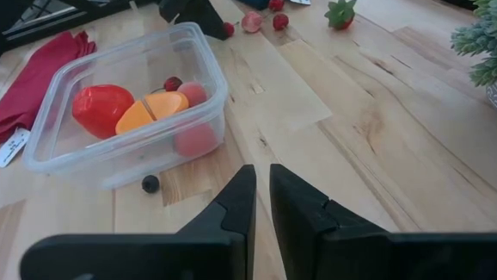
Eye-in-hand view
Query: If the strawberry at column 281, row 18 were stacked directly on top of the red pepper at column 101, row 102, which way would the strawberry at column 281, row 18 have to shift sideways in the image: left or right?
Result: left
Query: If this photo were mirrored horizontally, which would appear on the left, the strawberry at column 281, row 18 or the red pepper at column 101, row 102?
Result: the strawberry
